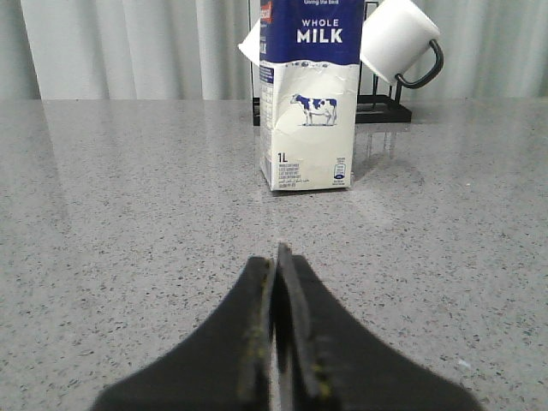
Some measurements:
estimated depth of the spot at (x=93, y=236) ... 31 cm.
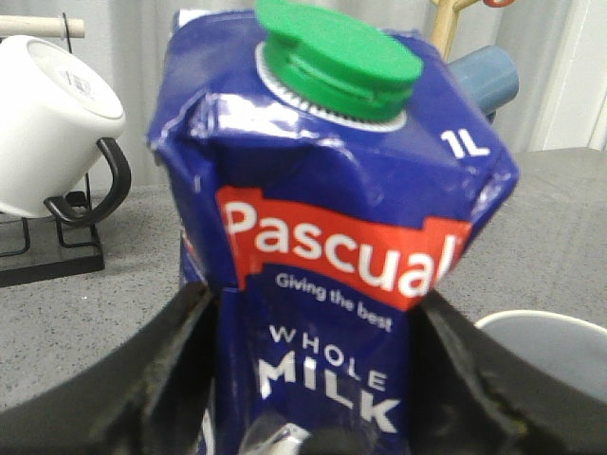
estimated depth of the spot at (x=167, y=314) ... 9 cm.
